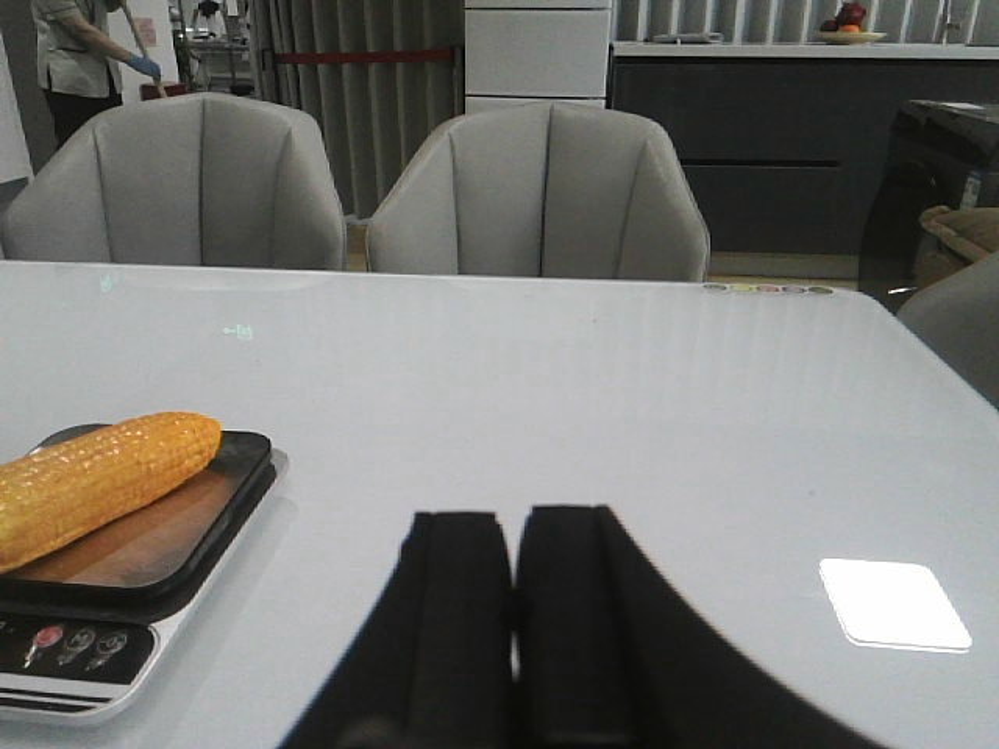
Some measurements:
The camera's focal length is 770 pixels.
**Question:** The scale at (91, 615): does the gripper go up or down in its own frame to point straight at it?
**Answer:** down

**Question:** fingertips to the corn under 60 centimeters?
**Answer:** Yes.

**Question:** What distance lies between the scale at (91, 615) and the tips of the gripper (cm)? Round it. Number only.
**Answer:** 30

